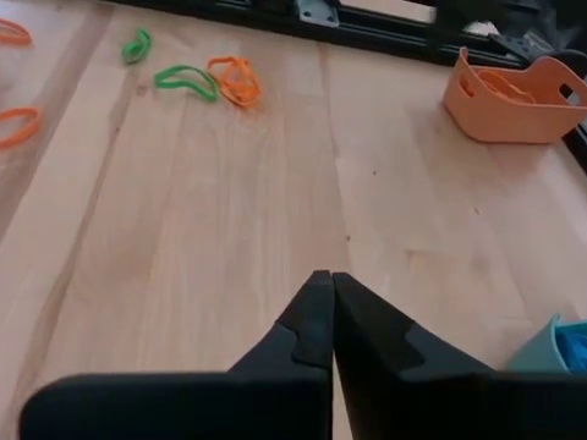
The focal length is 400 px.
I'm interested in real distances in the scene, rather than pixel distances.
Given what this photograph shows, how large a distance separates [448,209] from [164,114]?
26.8 cm

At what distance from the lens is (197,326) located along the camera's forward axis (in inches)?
9.57

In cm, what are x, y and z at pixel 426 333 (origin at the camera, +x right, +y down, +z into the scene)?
(2.4, 2.1, 7.2)

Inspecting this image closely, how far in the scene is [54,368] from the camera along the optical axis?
0.212m

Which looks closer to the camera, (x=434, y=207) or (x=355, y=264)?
(x=355, y=264)

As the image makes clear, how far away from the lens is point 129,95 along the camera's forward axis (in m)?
0.358

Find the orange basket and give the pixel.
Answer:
(521, 97)

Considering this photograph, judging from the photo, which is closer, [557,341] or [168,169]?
[557,341]

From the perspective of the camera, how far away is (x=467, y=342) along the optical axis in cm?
27.6

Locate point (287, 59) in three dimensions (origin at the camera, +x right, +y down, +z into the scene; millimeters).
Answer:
(-6, -184, 454)

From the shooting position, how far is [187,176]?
1.031 feet

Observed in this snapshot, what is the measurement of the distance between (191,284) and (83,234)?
81 mm

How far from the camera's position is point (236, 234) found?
29.1 cm

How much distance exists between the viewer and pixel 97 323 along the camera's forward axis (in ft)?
0.758

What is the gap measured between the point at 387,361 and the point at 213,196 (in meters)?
0.260

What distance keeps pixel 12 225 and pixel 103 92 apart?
15.3 cm

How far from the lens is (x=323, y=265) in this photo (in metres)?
0.290

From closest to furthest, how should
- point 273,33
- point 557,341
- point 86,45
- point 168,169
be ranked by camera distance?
point 557,341
point 168,169
point 86,45
point 273,33
